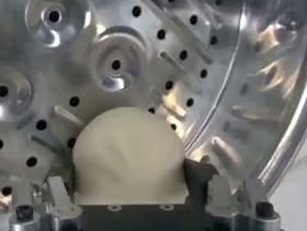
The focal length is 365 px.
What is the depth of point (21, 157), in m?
0.224
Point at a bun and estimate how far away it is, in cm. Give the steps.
Location: (127, 156)
Edges: (73, 156), (183, 156)
Span in pixels = 183 - 73 = 110 px
Physical span ~ 7.3 cm
Distance = focal length * physical span / span in pixels = 365 * 7.3 / 110 = 24.2 cm
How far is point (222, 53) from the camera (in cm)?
26.8
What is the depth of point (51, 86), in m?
0.220
